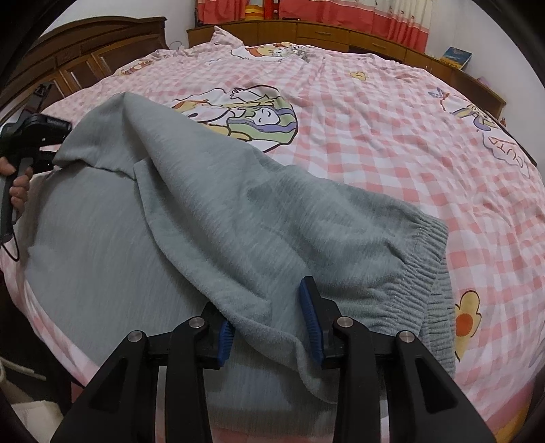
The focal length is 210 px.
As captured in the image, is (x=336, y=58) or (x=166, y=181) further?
(x=336, y=58)

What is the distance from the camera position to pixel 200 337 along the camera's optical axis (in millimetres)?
70

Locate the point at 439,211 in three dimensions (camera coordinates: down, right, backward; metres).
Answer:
(-0.016, 0.156, -0.150)

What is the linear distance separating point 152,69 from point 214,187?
831mm

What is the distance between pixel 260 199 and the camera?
137 millimetres

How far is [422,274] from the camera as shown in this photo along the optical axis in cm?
10.8

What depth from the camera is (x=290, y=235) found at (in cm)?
12.6

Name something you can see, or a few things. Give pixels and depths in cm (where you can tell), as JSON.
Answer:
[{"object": "blue book", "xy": [456, 56]}, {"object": "pink checked bed", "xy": [392, 143], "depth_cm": 22.7}, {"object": "elastic waistband", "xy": [418, 269], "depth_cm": 10.9}]

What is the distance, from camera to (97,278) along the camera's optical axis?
11.6 cm

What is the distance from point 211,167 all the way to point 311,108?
213mm

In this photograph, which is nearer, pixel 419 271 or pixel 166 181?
pixel 419 271

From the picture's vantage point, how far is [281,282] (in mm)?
112

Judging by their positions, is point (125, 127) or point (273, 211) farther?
point (125, 127)

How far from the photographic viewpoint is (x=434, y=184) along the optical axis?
168mm

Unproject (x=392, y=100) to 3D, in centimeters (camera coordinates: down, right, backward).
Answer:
(-26.6, 24.9, -32.4)

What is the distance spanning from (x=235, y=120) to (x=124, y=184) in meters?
0.154

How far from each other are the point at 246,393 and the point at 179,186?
132 millimetres

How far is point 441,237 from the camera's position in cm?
11.8
